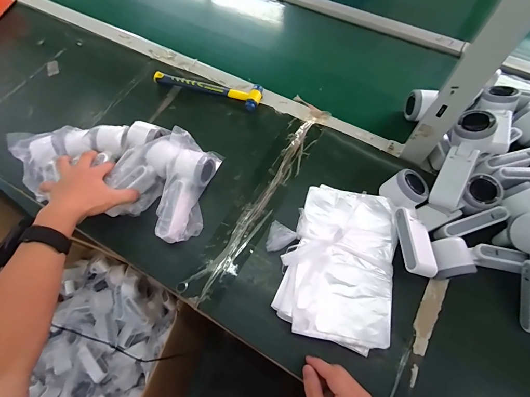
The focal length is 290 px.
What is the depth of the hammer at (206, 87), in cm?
63.9
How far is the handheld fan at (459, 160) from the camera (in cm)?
47.0
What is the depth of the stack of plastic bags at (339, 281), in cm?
45.5
